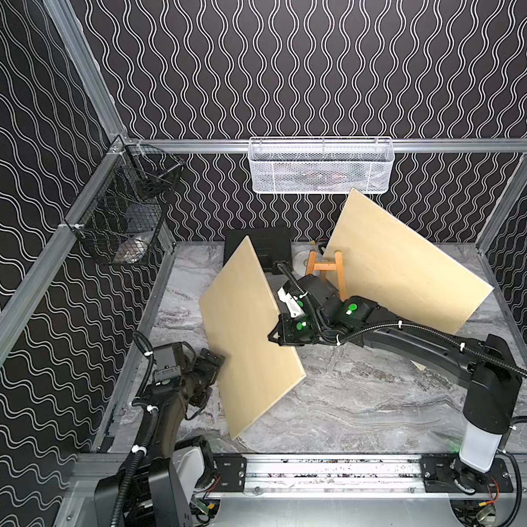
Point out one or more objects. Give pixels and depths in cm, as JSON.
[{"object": "black wire mesh basket", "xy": [125, 217], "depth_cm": 92.8}, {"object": "white wire mesh basket", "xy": [303, 164], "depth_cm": 61.2}]
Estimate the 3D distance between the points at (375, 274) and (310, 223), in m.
0.393
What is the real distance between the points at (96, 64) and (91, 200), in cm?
34.0
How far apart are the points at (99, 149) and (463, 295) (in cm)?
98.7
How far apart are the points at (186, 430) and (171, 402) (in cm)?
30.7
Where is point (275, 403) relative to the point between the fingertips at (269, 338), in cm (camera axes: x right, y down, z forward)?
1.7, 13.7, -4.6
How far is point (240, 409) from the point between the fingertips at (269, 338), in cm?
20.8
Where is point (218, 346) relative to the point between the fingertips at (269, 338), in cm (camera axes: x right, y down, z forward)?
-17.0, 5.5, 17.2
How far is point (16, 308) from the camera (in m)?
0.585
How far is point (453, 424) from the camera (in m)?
0.834
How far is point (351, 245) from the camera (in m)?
0.962
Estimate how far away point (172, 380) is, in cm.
63.9
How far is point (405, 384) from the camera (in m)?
0.900
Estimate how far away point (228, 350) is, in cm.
89.6
